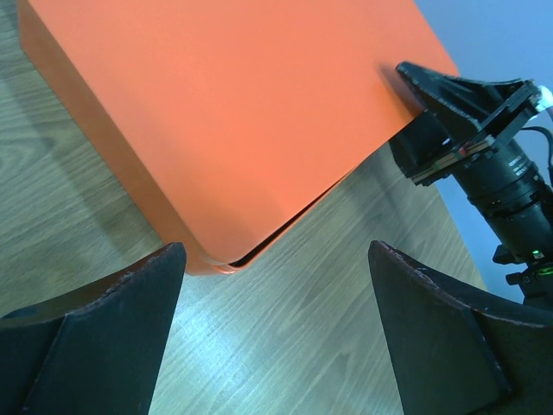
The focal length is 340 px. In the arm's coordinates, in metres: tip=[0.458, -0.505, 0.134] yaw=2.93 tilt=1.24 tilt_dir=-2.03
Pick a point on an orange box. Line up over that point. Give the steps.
Orange box: at (227, 110)
Spot straight below the gripper: (233, 259)
Error right in the picture ≈ -0.008 m
Error up in the picture ≈ 0.087 m
Picture right, in the arm's axes = (cos(yaw), sin(yaw)) = (cos(2.93), sin(2.93)) = (-0.978, 0.210)
Picture up, in the arm's axes = (-sin(yaw), cos(yaw)) = (-0.210, -0.978)
Move = error right · picture right + error up · picture up = -0.008 · (-0.978, 0.210) + 0.087 · (-0.210, -0.978) = (-0.010, -0.087) m
Goal = tip + move = (0.458, -0.505) + (-0.010, -0.087) = (0.448, -0.592) m
Distance to move = √((-0.010)² + (-0.087)²) = 0.088 m
Lined up to begin with (within 0.02 m)? 0.088 ≥ 0.02, so no
